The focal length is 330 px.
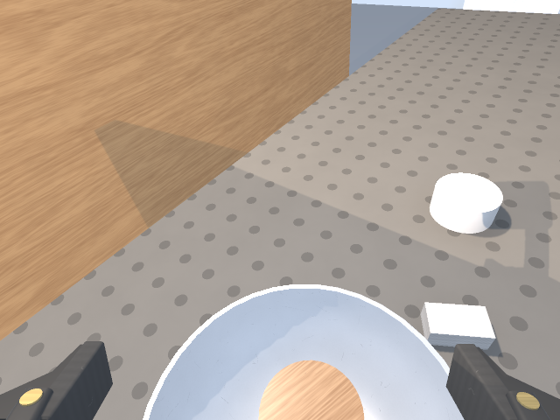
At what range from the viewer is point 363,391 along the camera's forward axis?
21.5cm

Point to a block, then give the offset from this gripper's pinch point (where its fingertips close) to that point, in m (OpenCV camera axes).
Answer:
(457,325), offset (0.124, 0.033, 0.130)

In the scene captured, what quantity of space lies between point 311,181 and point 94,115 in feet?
1.216

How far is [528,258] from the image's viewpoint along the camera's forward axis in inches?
11.23

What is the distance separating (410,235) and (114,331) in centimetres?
27.8

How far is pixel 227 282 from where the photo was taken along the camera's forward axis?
0.989ft

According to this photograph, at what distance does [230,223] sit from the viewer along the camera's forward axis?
35.6 cm

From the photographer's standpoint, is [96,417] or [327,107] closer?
[96,417]

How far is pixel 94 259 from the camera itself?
0.611 metres

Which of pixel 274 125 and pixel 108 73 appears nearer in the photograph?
pixel 108 73

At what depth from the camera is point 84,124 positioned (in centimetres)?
51.4

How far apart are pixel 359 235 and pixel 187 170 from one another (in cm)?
48.8

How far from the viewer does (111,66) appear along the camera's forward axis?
51.5cm

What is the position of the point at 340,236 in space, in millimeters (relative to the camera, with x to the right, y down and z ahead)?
(60, 26, 326)

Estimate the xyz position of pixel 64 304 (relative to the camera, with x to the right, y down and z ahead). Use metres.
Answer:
(-0.197, 0.087, 0.303)

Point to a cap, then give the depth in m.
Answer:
(465, 202), 0.303 m

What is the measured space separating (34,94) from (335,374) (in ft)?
1.698

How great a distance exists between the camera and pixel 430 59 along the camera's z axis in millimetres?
613

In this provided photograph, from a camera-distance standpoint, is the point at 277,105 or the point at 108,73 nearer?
the point at 108,73
